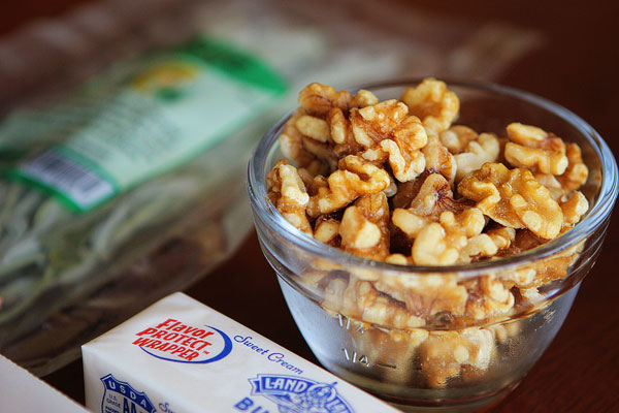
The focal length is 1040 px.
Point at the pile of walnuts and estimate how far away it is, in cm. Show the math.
Position in the image: (425, 224)
Edge pixels: (301, 103), (521, 320)
Span in pixels = sqrt((521 - 301)**2 + (320 - 103)**2) = 309 px
Physical span ~ 8.4 cm
Depth = focal length * physical span / span in pixels = 1040 * 8.4 / 309 = 28.3 cm
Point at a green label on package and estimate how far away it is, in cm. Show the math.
Position in the image: (155, 123)
Edge pixels: (37, 185), (262, 63)
Span in pixels = sqrt((262 - 37)**2 + (185 - 63)**2) = 256 px
Physical span ~ 11.0 cm
Depth = focal length * physical span / span in pixels = 1040 * 11.0 / 256 = 44.7 cm
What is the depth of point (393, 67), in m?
0.50
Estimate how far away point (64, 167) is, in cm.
41.6
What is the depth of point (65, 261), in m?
0.38
